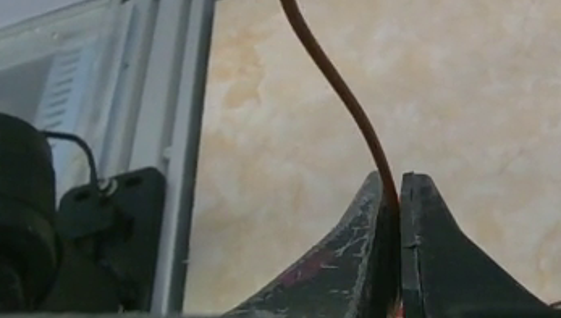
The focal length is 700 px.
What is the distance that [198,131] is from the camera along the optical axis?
0.49 meters

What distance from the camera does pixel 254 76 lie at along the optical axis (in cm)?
49.1

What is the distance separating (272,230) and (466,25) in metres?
0.18

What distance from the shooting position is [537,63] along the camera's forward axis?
0.39 m

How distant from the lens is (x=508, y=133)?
0.37 metres

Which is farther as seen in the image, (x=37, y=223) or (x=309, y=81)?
(x=309, y=81)

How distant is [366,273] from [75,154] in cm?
45.4

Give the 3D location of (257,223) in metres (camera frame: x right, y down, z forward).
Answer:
(-0.011, 0.036, 0.416)

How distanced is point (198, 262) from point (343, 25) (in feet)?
0.61

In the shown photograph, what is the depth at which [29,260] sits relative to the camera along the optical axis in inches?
12.71

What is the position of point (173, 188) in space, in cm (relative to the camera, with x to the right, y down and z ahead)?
(-6.3, 1.7, 45.7)

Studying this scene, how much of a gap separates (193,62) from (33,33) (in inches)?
7.44

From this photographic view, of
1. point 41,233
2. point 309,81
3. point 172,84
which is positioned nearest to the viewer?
point 41,233

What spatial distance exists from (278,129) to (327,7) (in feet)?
0.36

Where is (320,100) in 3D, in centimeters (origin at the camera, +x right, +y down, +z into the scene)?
(2.7, -3.7, 45.0)

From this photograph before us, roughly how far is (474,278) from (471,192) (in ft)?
0.94

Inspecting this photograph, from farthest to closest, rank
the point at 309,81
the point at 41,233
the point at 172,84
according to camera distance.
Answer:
the point at 172,84, the point at 309,81, the point at 41,233

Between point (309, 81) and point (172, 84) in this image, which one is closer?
point (309, 81)

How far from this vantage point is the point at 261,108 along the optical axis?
470mm

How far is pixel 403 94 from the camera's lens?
42.3cm

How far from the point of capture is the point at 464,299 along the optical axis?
81mm

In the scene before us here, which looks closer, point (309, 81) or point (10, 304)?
point (10, 304)

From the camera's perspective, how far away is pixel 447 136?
1.282 feet
